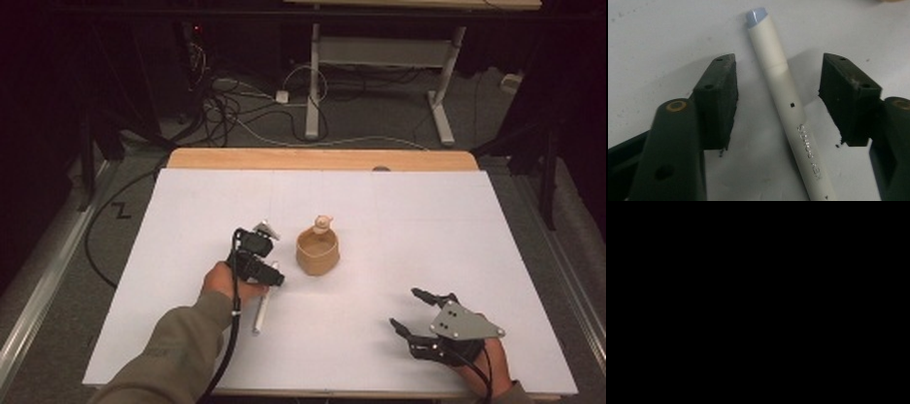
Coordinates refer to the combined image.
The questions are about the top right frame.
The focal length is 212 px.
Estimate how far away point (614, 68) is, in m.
0.097
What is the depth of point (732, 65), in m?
0.089
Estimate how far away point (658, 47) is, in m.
0.100
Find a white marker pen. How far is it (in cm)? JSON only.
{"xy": [788, 109], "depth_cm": 10.1}
